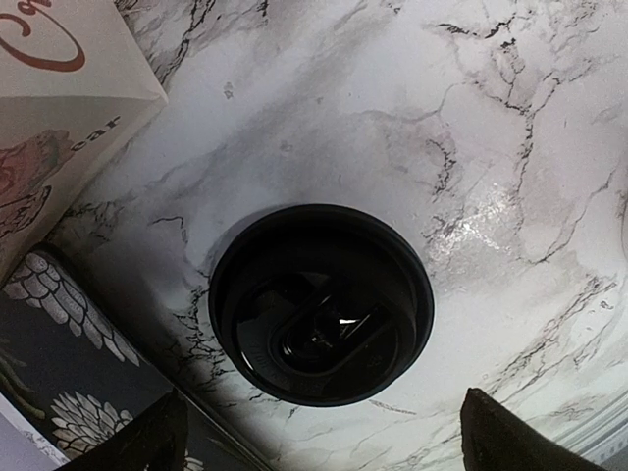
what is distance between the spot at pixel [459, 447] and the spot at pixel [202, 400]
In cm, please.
Close to 15.4 cm.
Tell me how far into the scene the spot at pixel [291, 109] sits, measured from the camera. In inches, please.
Roughly 4.1 in.
